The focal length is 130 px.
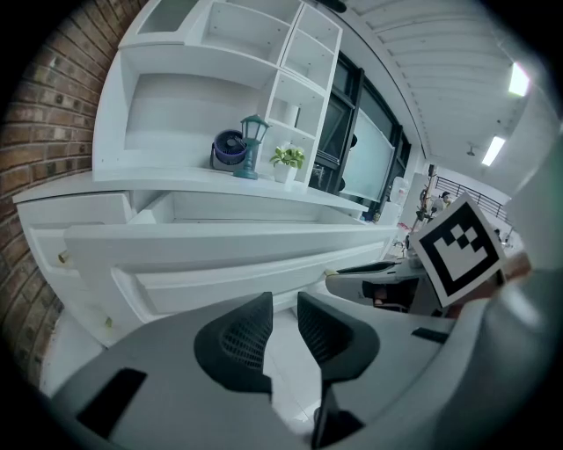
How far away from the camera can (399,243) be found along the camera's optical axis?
1275 millimetres

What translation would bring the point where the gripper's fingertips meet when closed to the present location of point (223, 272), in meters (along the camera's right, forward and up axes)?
(-0.072, 0.020, 0.004)

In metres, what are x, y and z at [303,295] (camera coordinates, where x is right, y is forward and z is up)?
(0.016, 0.099, -0.056)

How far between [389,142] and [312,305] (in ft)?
10.836

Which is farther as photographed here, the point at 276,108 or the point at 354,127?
the point at 354,127

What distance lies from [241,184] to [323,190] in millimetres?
1652

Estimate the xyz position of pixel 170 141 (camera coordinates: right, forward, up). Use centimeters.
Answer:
(-62.3, 52.4, 46.8)

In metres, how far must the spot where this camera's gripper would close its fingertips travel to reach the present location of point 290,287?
0.063

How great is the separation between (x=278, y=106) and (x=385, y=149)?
249.6 cm

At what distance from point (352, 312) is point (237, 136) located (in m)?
0.707

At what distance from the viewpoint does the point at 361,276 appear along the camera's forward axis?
131 millimetres

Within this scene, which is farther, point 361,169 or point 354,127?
point 361,169

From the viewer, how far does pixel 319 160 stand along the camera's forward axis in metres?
1.389

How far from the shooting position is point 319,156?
4.482 ft

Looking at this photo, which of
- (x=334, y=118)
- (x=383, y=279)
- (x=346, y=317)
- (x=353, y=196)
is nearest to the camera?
(x=346, y=317)

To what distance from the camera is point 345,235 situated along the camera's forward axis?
0.191m

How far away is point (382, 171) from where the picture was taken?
2207 mm

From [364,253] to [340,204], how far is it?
0.171 metres

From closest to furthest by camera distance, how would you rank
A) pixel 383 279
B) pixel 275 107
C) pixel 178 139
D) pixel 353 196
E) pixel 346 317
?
pixel 346 317
pixel 383 279
pixel 178 139
pixel 275 107
pixel 353 196

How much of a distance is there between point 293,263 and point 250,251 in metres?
0.056

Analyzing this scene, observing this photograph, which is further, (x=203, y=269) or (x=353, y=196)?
(x=353, y=196)

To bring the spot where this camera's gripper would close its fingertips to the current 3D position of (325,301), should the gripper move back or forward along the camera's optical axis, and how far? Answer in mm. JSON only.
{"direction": "back", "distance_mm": 23}

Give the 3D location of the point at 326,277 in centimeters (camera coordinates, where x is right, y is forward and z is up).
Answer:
(6.3, 18.3, -7.5)

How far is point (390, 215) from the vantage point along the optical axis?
6.318 feet

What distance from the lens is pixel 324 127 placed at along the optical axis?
1.330 meters

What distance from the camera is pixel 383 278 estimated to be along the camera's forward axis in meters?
0.108

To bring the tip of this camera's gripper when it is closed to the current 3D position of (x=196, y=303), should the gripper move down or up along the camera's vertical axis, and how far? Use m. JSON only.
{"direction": "down", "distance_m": 0.034}
